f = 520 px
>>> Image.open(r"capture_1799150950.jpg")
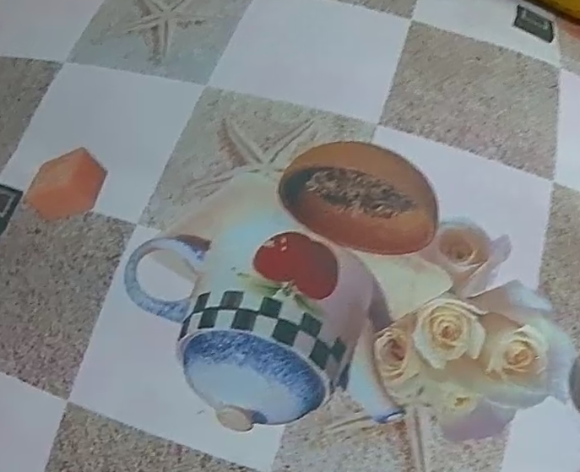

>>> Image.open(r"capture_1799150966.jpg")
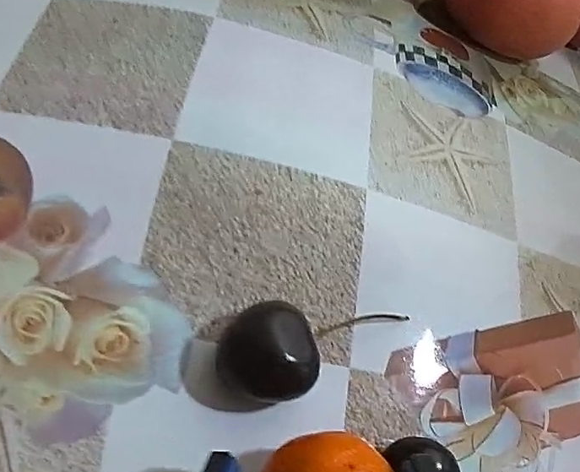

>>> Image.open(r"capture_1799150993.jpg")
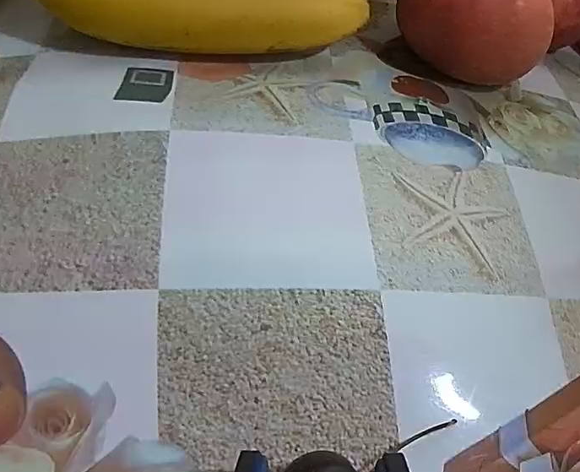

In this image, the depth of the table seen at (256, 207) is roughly 17 centimetres.
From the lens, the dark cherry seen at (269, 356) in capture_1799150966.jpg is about 13 centimetres away.
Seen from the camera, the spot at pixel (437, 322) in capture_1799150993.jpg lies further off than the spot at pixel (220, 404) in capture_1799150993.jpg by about 2 centimetres.
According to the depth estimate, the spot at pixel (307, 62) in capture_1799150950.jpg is 20 centimetres from the camera.
